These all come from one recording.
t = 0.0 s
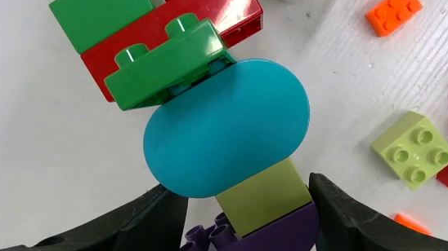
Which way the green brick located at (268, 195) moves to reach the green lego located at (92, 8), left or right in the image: left.
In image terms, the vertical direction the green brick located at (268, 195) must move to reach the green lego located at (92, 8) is up.
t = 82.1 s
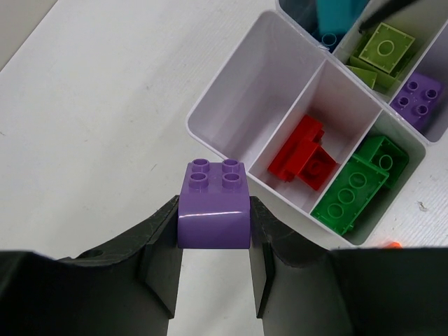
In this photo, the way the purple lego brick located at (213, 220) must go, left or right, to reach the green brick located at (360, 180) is right.
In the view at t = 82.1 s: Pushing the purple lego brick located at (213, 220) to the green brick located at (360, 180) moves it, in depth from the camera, farther
